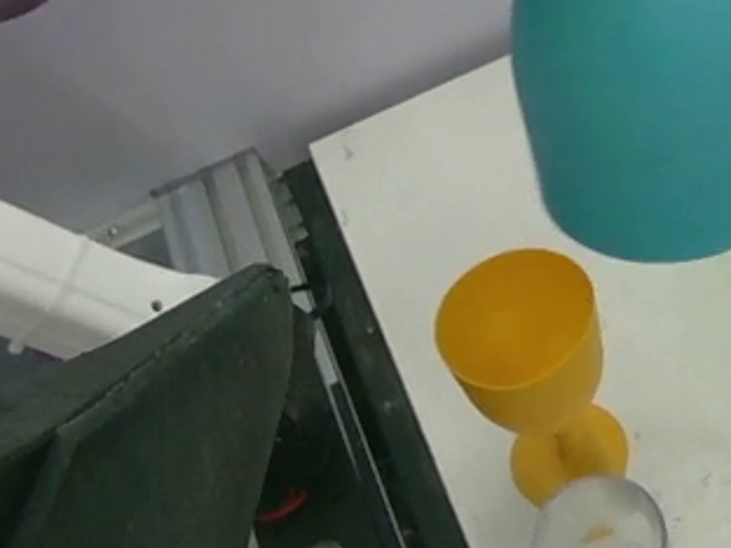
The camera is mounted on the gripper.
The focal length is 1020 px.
(1) Give me the range from the camera to the spot at pixel [195, 385].
Solution: 119 mm
(2) Estimate the camera's range to the spot at pixel [598, 478].
Solution: 409 mm
(3) Compared with the spot at pixel [565, 31], is the spot at pixel [392, 195] farther from the camera? (yes/no)
Solution: Yes
(4) Is the spot at pixel [113, 120] more in the foreground than the spot at pixel [650, 357]? (yes/no)
Solution: No
(5) What's the distance from my viewpoint to the spot at pixel [671, 293]?
Solution: 686 mm
(6) Report the point-to-point distance between the spot at pixel [598, 478] and the spot at pixel [671, 293].
Solution: 308 mm
